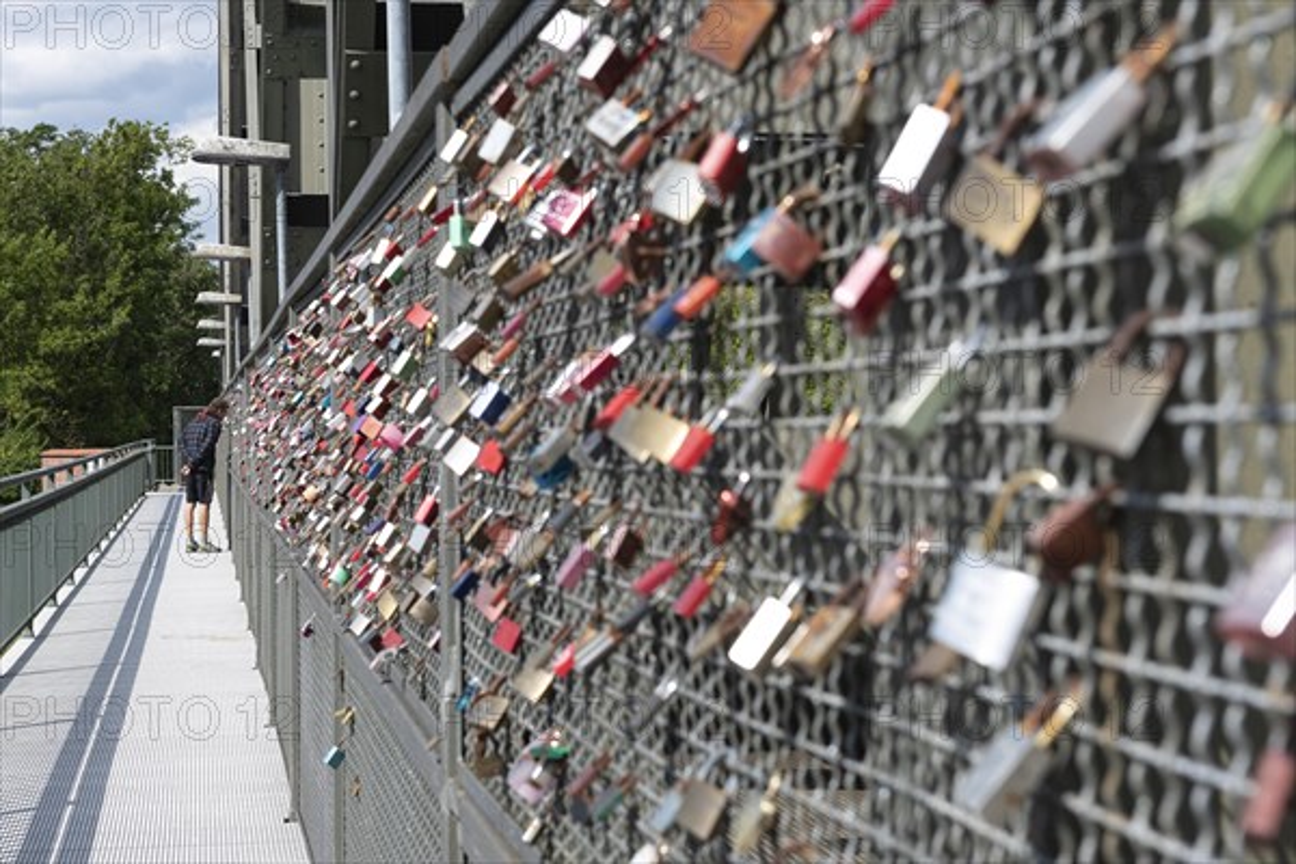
Checking the red padlock at <869, 286> against point <668, 731>, the one with less depth is the red padlock at <869, 286>.
In camera coordinates, the padlock at <988, 590> has a depth of 1.17 metres.
From the lens, point <739, 510> is about 1.52 metres away.
Of the two, point <1163, 411> and point <752, 35>, the farther is point <752, 35>.
Measured point to point, the red padlock at <869, 286> and the padlock at <988, 590> are 0.18 metres apart.
